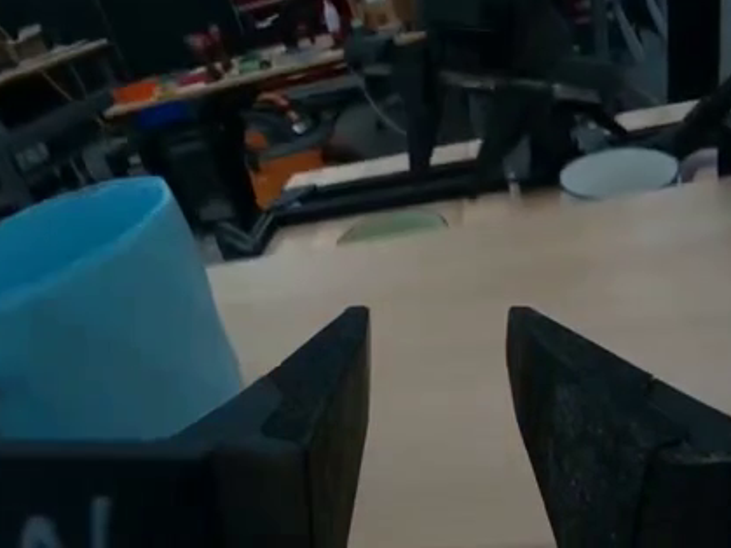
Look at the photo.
* **fingertip plane to the light blue mug at [63, 330]:** 40 mm.
* **the light blue mug at [63, 330] left or right of hand:** Left.
